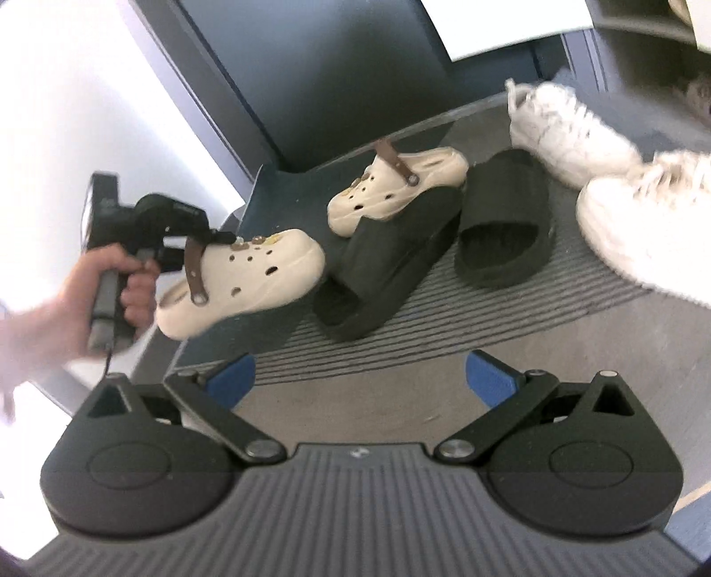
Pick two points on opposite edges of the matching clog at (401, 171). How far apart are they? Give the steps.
Real size ≈ 24.4 cm
Edge pixels: (327, 206), (453, 148)
Apparent size = sqrt((453 - 327)^2 + (206 - 148)^2) = 139 px
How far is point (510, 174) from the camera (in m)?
0.36
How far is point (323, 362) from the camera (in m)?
0.39
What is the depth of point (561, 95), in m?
0.37
